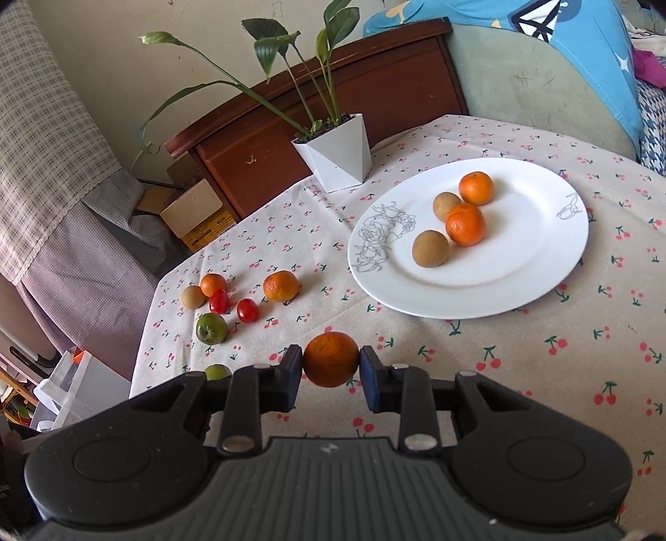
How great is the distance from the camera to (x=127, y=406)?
0.206 ft

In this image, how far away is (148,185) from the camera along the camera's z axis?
74.4cm

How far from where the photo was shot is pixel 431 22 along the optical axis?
35.2cm

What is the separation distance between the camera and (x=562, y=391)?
12.2 cm

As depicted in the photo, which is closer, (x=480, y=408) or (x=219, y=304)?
(x=480, y=408)

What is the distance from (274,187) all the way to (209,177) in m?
0.105

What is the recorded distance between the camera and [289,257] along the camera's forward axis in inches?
13.14

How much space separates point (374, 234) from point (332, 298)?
0.235 feet

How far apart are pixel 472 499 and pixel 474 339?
0.146 m

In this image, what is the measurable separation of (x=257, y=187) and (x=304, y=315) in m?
0.283

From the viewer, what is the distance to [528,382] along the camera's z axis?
13.6cm

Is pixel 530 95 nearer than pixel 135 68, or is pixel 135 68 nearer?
pixel 530 95

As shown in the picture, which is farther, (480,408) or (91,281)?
(91,281)

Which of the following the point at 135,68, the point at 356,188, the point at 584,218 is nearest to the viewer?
the point at 584,218

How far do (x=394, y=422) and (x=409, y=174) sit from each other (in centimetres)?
30.0

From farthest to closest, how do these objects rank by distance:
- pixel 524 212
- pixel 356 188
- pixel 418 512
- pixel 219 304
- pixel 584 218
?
pixel 356 188, pixel 219 304, pixel 524 212, pixel 584 218, pixel 418 512

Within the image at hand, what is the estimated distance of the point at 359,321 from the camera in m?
0.224

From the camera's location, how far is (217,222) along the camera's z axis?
0.607 metres

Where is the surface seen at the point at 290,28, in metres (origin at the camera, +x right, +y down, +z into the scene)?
(-0.101, -0.670, 0.622)

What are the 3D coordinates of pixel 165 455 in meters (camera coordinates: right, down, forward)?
(-0.032, 0.034, 0.048)

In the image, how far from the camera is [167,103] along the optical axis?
0.301 metres

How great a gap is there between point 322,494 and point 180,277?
0.445 meters

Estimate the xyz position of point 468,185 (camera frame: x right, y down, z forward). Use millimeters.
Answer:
(120, -81, 239)
